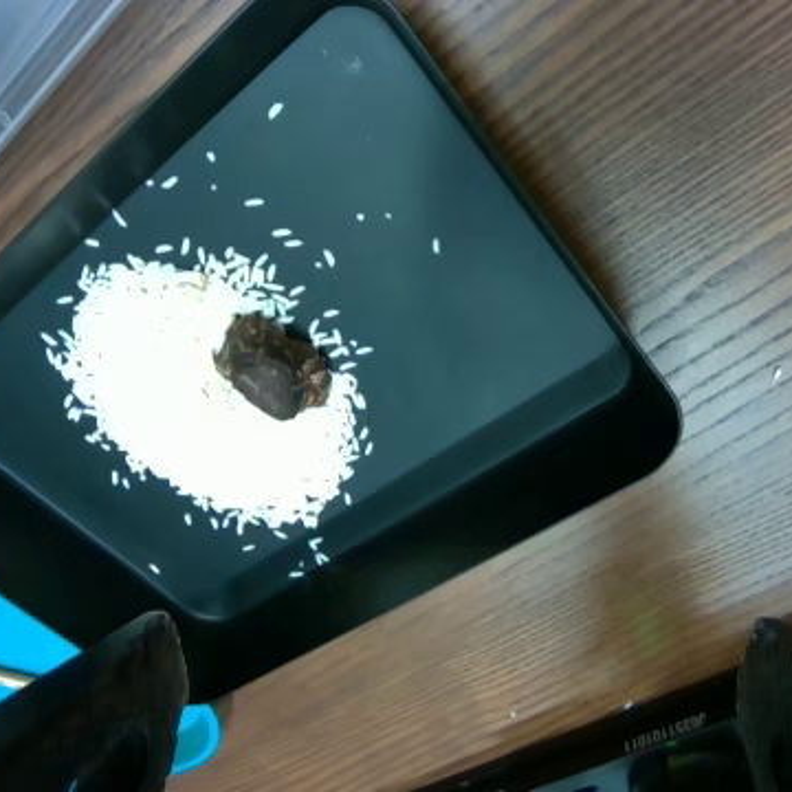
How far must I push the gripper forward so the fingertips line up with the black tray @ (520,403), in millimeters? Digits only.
184
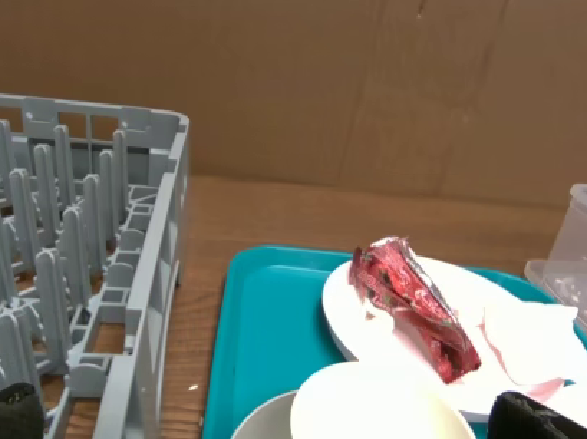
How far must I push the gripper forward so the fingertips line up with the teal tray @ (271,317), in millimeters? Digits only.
242
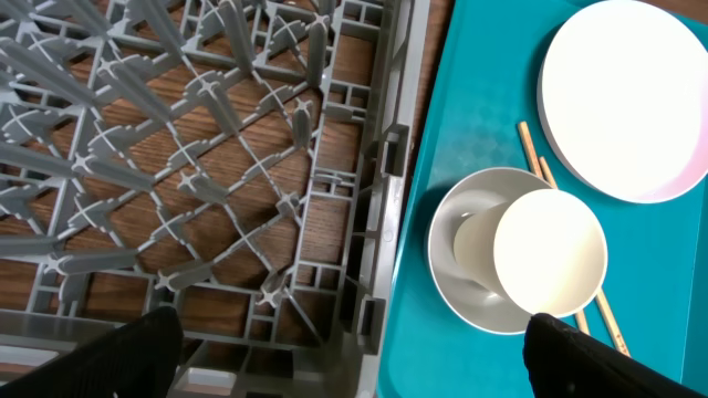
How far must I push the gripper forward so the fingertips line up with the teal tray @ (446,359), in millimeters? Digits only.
134
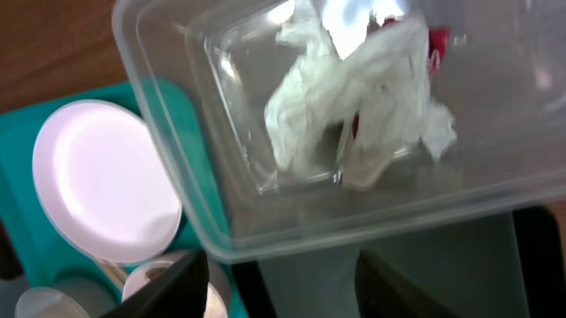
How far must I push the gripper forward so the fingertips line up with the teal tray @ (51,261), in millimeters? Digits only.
218
